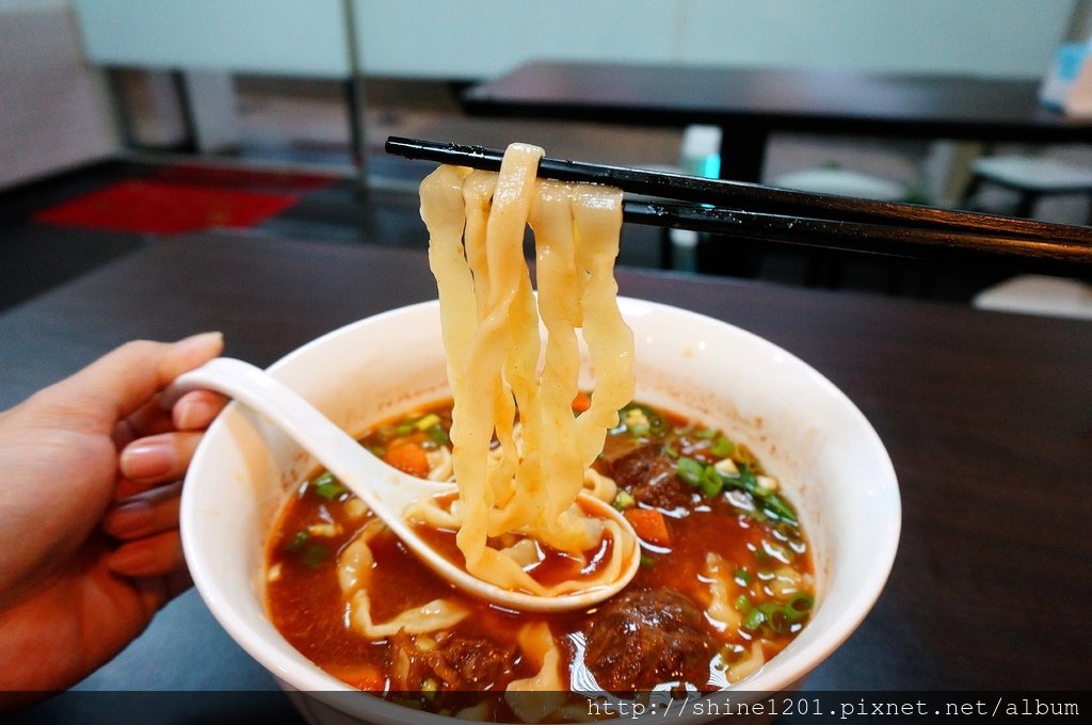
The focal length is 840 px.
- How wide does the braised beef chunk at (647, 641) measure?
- About 1.5 in.
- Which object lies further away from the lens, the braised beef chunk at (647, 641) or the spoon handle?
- The spoon handle.
